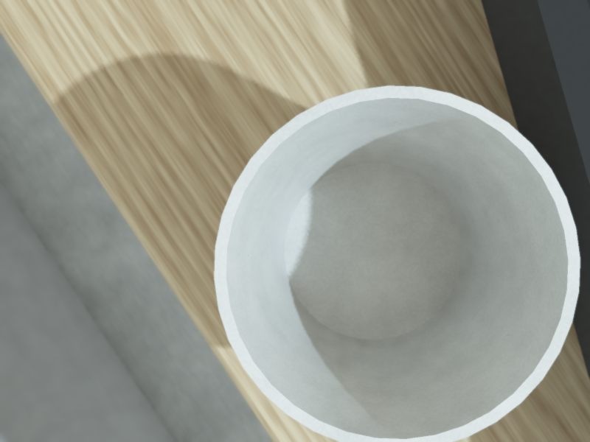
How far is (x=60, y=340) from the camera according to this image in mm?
1104

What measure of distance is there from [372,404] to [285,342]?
0.104 ft

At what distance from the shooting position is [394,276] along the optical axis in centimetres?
39.4

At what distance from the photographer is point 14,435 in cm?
83.0

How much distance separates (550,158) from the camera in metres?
0.361

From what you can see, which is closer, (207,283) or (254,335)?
(254,335)

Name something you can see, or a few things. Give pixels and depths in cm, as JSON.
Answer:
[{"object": "cup", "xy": [397, 267], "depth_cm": 39.4}]

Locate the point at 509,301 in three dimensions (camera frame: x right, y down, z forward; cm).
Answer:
(6.1, 2.3, 34.0)

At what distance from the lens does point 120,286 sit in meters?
1.281

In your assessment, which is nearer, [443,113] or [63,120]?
[443,113]

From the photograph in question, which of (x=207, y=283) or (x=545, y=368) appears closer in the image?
(x=545, y=368)

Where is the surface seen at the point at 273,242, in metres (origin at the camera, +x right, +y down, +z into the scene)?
(-0.007, 0.007, 0.371)

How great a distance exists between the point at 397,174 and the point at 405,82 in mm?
31

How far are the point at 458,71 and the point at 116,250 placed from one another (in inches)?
36.21

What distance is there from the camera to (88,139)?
1.304ft

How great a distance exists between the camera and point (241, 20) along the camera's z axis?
0.397m

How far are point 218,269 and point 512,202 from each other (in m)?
0.087

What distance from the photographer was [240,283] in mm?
318
